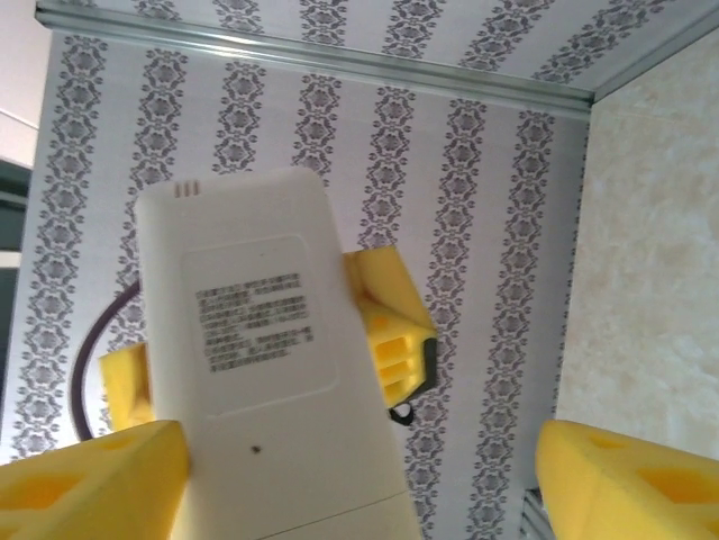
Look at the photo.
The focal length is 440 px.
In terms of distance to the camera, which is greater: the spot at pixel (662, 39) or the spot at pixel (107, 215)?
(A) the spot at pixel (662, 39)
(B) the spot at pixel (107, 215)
B
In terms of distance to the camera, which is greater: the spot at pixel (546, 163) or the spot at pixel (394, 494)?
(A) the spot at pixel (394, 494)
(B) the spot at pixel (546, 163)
B
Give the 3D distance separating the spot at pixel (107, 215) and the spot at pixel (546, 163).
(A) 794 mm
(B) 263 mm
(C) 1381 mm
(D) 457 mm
A
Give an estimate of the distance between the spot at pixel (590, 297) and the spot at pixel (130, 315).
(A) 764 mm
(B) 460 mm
A
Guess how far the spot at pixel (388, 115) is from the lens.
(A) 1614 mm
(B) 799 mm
B
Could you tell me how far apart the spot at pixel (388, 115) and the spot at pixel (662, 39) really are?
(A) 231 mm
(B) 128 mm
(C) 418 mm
C
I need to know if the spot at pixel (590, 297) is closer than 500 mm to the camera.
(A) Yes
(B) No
B
